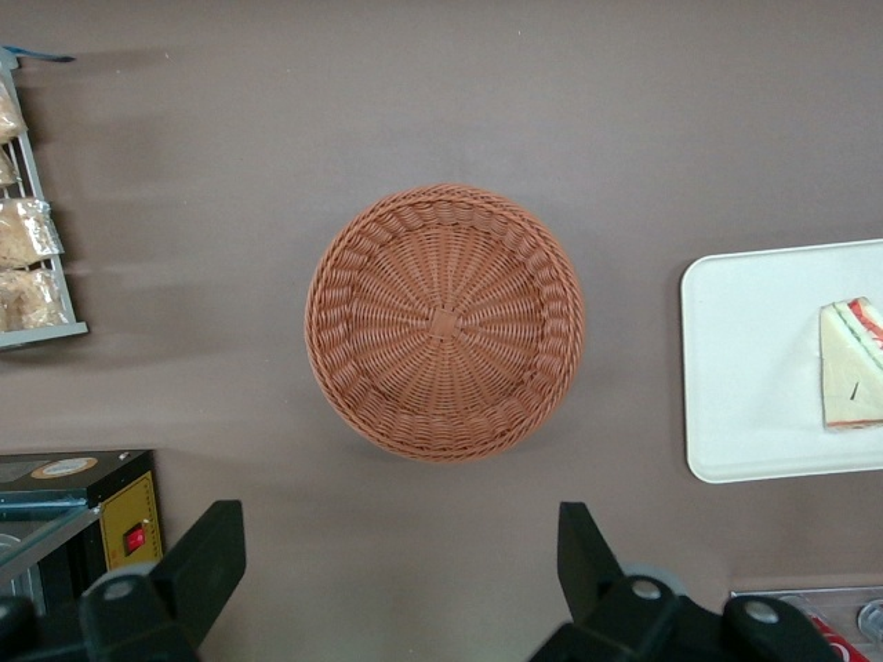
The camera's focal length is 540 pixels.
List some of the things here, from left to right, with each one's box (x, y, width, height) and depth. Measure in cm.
- gray wire rack: [0, 47, 88, 303]; 58.8 cm
- packaged bread: [0, 197, 61, 72]; 57.9 cm
- packaged bread: [0, 268, 70, 63]; 59.1 cm
- black yellow machine: [0, 450, 163, 165]; 51.7 cm
- round wicker basket: [305, 185, 279, 277]; 60.3 cm
- white rectangular tray: [682, 240, 201, 243]; 60.6 cm
- packaged bread: [820, 297, 63, 133]; 60.0 cm

